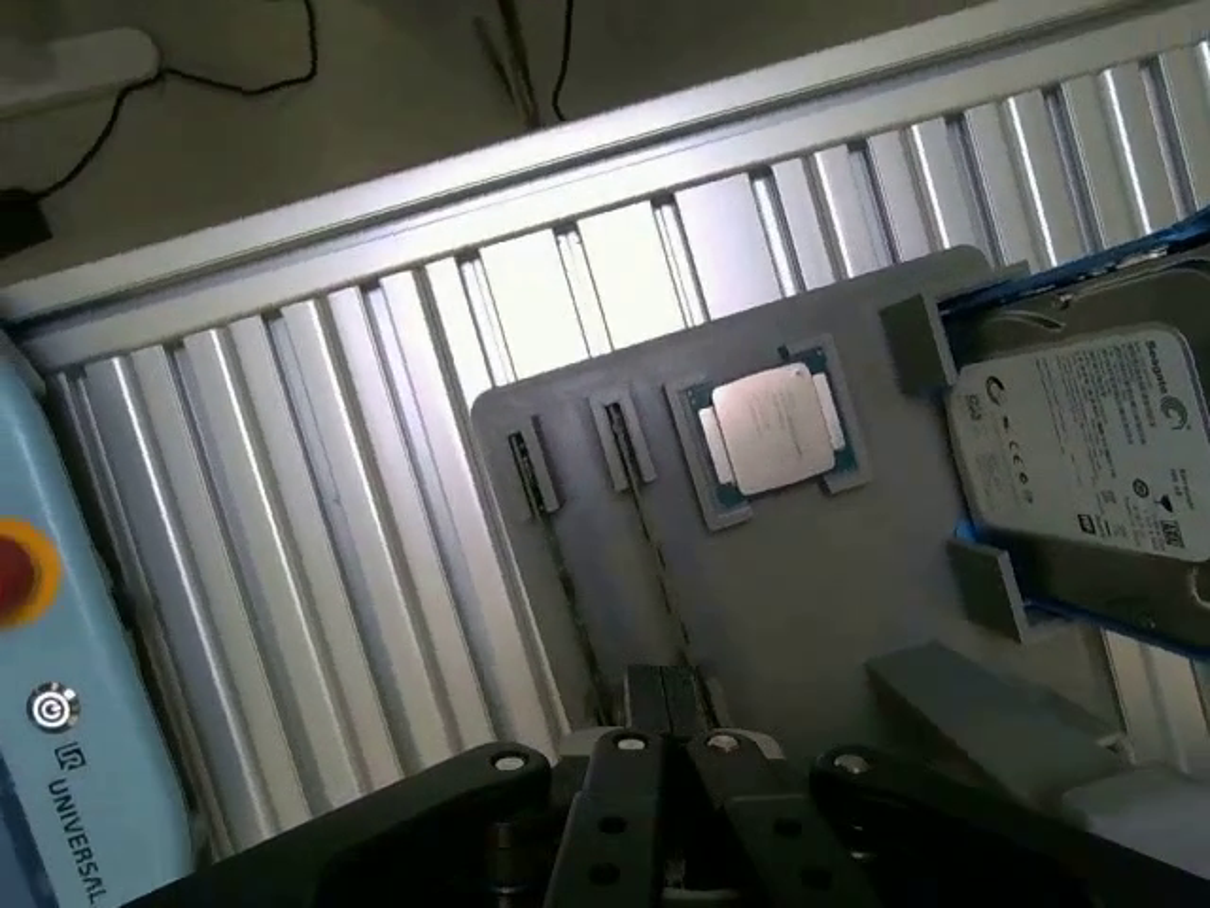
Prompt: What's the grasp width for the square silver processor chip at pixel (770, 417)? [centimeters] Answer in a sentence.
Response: The square silver processor chip at pixel (770, 417) measures 4.4 centimeters across.

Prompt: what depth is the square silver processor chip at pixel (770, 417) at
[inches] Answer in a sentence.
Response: The z-distance from the camera to the square silver processor chip at pixel (770, 417) is 10.7 inches.

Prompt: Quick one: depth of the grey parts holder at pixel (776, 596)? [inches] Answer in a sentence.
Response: Seen from the camera, the grey parts holder at pixel (776, 596) lies at a depth of 11.3 inches.

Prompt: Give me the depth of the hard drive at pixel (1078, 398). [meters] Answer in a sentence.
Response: Along the camera's viewing axis, the hard drive at pixel (1078, 398) is 0.204 meters out.

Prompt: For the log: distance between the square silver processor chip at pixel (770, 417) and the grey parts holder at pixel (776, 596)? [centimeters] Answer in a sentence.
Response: The real-world distance between the square silver processor chip at pixel (770, 417) and the grey parts holder at pixel (776, 596) is approximately 7.1 centimeters.

